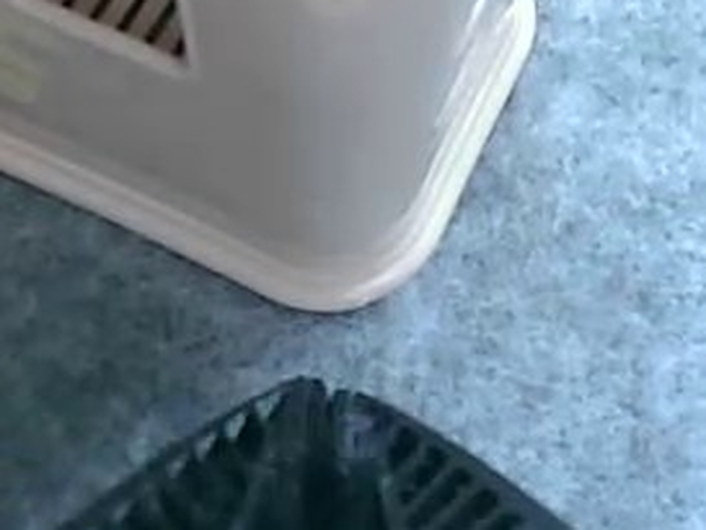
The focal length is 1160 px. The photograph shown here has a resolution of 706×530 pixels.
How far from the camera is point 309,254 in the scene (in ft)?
0.55

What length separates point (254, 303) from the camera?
0.17 meters

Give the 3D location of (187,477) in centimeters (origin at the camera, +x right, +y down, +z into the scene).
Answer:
(-1.5, 1.9, 10.8)

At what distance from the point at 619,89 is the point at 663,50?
0.44 inches

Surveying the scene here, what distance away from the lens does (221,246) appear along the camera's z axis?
17.2cm

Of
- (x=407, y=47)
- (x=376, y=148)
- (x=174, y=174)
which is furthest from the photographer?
(x=174, y=174)

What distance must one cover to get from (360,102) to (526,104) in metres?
0.07

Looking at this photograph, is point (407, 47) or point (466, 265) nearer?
point (407, 47)

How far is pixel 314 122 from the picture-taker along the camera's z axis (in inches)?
4.85

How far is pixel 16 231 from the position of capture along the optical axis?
176mm

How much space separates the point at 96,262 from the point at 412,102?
0.07m

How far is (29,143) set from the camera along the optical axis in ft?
0.57

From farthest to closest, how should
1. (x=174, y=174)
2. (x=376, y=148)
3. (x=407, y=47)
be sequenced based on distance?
(x=174, y=174) > (x=376, y=148) > (x=407, y=47)

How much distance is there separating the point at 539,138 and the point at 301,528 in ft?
0.30

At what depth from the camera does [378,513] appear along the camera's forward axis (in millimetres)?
110

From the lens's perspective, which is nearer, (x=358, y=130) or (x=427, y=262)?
(x=358, y=130)

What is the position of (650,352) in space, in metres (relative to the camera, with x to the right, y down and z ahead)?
(0.044, 0.013, 0.173)

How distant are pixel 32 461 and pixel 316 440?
0.206 ft

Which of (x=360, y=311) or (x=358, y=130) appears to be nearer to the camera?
(x=358, y=130)

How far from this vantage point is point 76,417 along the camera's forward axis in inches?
6.56

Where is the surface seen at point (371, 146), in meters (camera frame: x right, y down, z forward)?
(0.002, -0.013, 0.131)

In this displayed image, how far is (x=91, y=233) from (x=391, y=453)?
79 mm

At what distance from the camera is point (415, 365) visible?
0.562 ft
